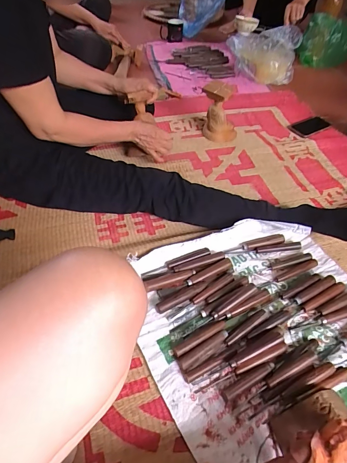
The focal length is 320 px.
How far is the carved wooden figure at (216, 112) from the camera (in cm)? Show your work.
Edge pixels: (219, 80), (219, 143)
Actual size parallel to the image plane ~ 20.1 cm
Apparent size = 143 - 80 = 63 px
Distance from the camera = focal length * actual size / apparent size = 320 * 20.1 / 63 = 102.1 cm
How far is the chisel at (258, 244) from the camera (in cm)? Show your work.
Edge pixels: (223, 252), (284, 237)
Actual size parallel to the image plane ~ 14.8 cm
Apparent size = sqrt((284 - 223)**2 + (252 - 237)**2) = 63 px
Distance from the camera = focal length * actual size / apparent size = 320 * 14.8 / 63 = 75.2 cm
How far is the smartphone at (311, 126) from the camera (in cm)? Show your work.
Edge pixels: (287, 127), (330, 125)
Actual size parallel to the image plane ~ 15.7 cm
Apparent size = sqrt((330 - 287)**2 + (127 - 125)**2) = 43 px
Distance from the camera = focal length * actual size / apparent size = 320 * 15.7 / 43 = 116.8 cm
